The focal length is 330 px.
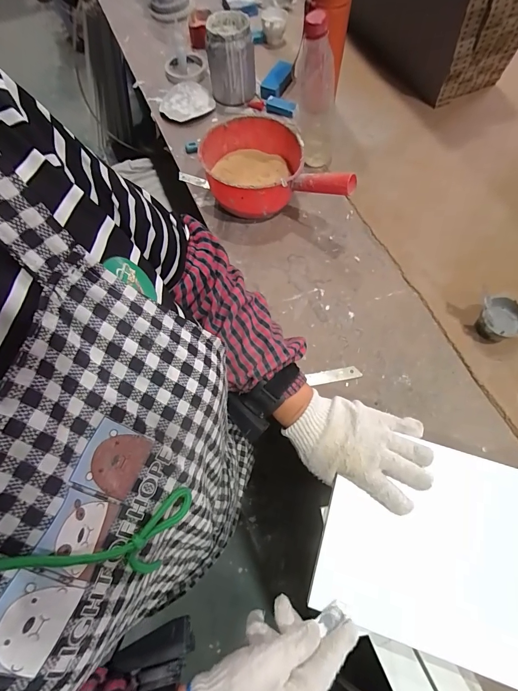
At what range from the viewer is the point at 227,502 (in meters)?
0.413

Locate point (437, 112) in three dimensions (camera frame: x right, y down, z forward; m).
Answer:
(0.374, -0.488, 0.699)

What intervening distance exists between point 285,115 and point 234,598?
4.363 ft

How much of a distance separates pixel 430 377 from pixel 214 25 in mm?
740

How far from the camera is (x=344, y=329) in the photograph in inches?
20.13

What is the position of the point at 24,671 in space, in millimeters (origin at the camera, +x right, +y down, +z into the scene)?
(-106, 147, 151)

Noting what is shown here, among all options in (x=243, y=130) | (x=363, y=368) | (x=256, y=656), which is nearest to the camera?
(x=256, y=656)

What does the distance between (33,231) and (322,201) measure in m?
0.530

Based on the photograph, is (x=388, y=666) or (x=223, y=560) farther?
(x=223, y=560)

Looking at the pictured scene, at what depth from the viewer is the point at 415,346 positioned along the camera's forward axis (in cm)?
49.3

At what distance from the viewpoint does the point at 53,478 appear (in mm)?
164

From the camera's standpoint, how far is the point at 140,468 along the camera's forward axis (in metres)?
0.198

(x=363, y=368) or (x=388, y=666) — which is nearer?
(x=388, y=666)

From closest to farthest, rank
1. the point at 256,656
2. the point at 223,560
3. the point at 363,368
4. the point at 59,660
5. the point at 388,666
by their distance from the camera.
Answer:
the point at 59,660 < the point at 256,656 < the point at 388,666 < the point at 363,368 < the point at 223,560

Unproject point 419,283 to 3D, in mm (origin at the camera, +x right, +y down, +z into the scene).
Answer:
(257, -98, 533)

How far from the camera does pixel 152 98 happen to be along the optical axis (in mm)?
724

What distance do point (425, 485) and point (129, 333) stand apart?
1.131 ft

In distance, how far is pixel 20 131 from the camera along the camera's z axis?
17.6 centimetres

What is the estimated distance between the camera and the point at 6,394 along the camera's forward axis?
154mm

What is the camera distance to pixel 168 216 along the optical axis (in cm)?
30.7

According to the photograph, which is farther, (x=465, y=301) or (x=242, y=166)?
(x=242, y=166)

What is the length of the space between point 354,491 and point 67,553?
309 millimetres

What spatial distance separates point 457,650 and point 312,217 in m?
0.595
